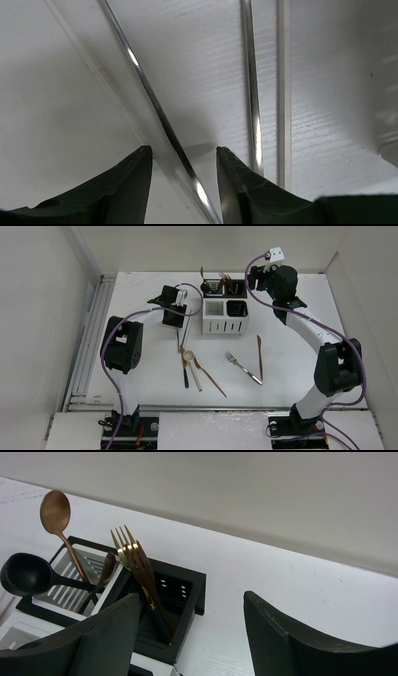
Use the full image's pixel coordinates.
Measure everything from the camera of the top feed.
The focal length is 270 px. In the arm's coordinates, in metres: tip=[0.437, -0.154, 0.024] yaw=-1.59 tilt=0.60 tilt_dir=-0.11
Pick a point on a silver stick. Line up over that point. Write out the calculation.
Silver stick: pixel (142, 76)
Going straight down, the gripper lands at: (182, 146)
Gap right in the picture: about -0.020 m
Gap up in the picture: about 0.041 m
Picture right, in the arm's axes = (cos(yaw), sin(yaw)) = (cos(-1.59), sin(-1.59)) = (-0.019, -1.000)
Picture up, in the arm's axes = (-sin(yaw), cos(yaw)) = (1.000, -0.019)
Move = gap right * picture right + gap up * picture up = -0.020 * (-0.019, -1.000) + 0.041 * (1.000, -0.019) = (0.041, 0.019) m
New position = tip + move = (0.437, -0.154) + (0.041, 0.019) = (0.478, -0.135) m
Length of the move = sqrt(0.041^2 + 0.019^2) = 0.045 m
Lined up before the move (within 0.02 m)? 0.045 >= 0.02, so no
